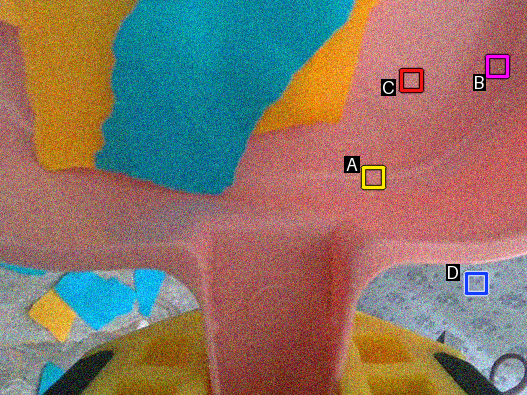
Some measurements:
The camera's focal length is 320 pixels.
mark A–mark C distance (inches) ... 1.0
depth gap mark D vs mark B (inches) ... 26.1
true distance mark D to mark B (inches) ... 32.4
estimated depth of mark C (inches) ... 3.0
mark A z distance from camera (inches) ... 3.1
